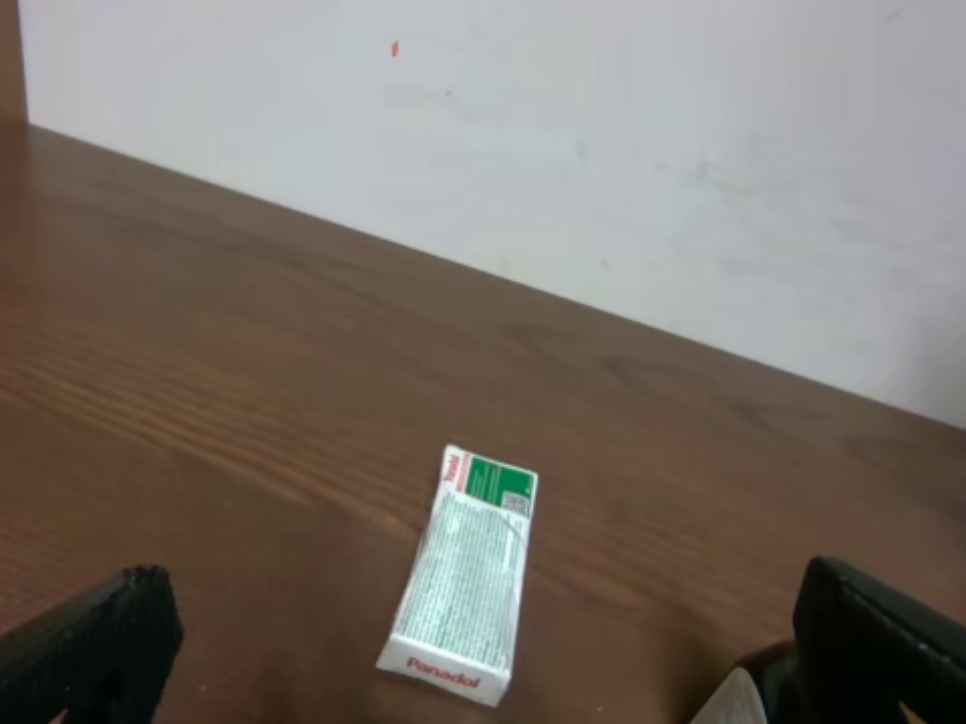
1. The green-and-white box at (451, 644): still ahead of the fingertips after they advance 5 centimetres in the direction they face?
yes
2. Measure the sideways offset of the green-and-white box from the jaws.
0.8 centimetres left
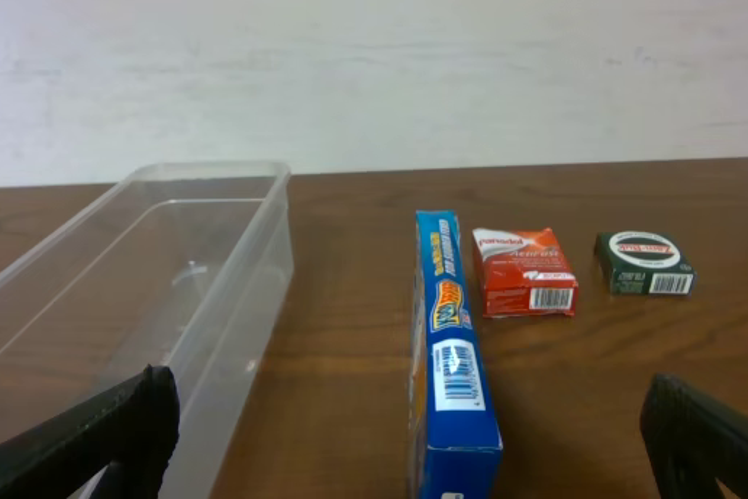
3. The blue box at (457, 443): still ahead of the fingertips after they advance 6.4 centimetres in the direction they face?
no
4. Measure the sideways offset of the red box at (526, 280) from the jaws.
8.7 centimetres right
